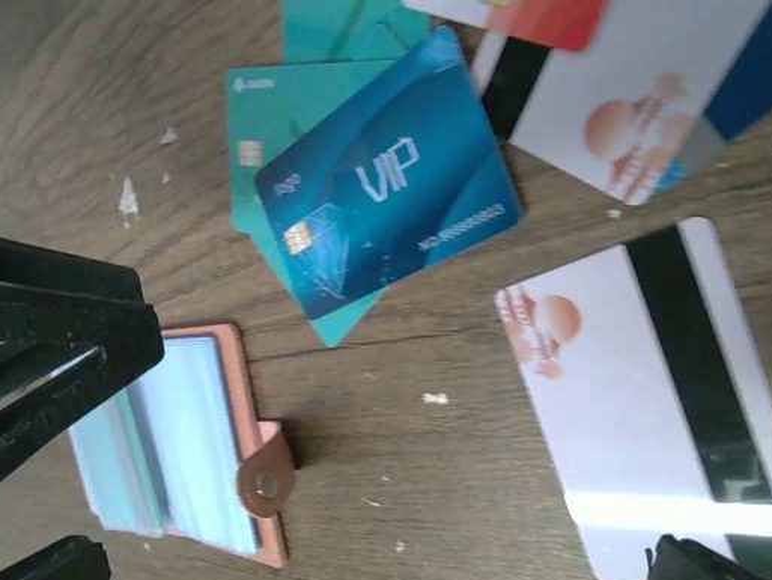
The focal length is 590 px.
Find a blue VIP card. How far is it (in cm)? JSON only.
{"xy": [395, 184], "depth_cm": 16.8}
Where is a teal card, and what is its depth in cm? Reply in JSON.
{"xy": [324, 30], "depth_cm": 17.2}
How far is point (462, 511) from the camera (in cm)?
18.6
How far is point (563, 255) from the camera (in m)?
0.15
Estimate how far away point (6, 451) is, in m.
0.14
